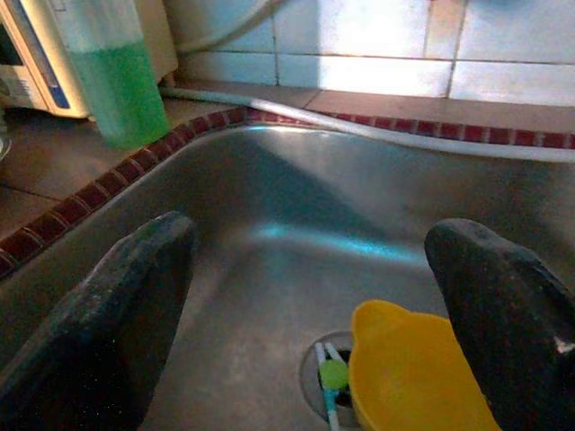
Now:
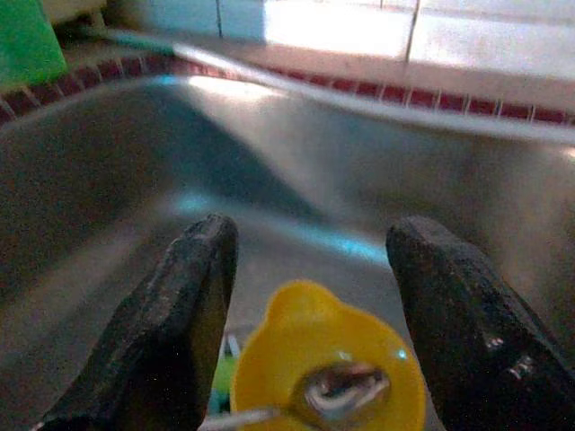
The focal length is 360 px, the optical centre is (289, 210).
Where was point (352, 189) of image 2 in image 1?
[414, 210]
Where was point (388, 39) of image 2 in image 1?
[431, 83]
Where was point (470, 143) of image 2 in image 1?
[518, 167]
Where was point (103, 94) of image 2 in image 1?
[197, 146]
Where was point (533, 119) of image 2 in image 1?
[568, 145]
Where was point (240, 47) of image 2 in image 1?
[302, 96]
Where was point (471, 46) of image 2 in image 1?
[503, 85]
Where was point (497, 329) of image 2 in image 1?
on the gripper
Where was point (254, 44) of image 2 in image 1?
[312, 93]
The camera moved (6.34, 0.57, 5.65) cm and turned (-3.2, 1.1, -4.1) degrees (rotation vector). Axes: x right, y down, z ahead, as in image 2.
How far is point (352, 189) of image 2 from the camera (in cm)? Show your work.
Match in image 1: (414, 210)
Lens distortion: small
Corrected for the turn = (414, 210) rotated by (3.2, -1.1, 4.1) degrees = (407, 199)
Disparity in x = 407 - 352 = 55 px
Pixels from centre = 407 - 289 = 118 px
Depth = (focal length · move right - pixels from centre · move ahead) / disparity = (360 · 6.34 - 118 · 5.65) / 55 = (2282.4 - 666.7) / 55 = 1615.7 / 55 = 29.4 cm
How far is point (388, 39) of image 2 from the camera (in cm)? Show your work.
Match in image 1: (431, 83)
Lens distortion: small
Corrected for the turn = (431, 83) rotated by (3.2, -1.1, 4.1) degrees = (435, 71)
Disparity in x = 435 - 388 = 47 px
Pixels from centre = 435 - 289 = 146 px
Depth = (focal length · move right - pixels from centre · move ahead) / disparity = (360 · 6.34 - 146 · 5.65) / 47 = (2282.4 - 824.9) / 47 = 1457.5 / 47 = 31.0 cm
